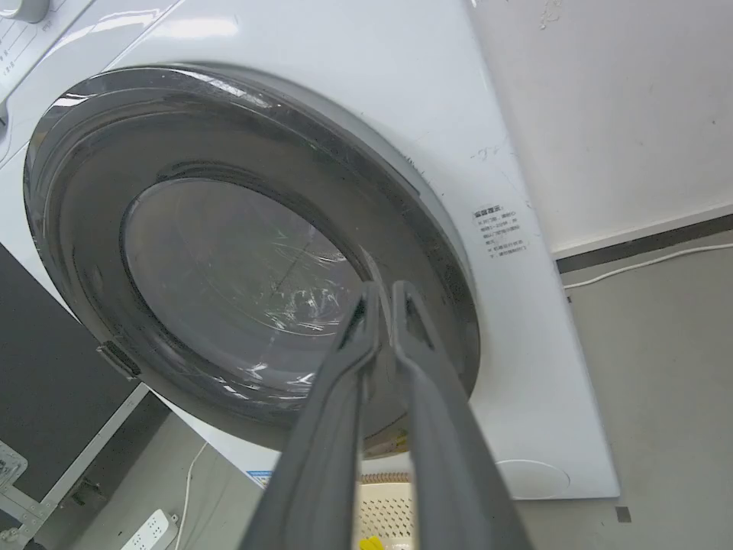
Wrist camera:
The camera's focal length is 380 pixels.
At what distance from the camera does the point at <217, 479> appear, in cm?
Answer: Roughly 93.0 centimeters.
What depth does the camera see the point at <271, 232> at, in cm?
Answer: Its depth is about 39.7 centimeters.
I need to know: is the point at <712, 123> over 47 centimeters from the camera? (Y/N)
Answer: Y
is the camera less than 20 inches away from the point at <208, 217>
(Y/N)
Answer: Y
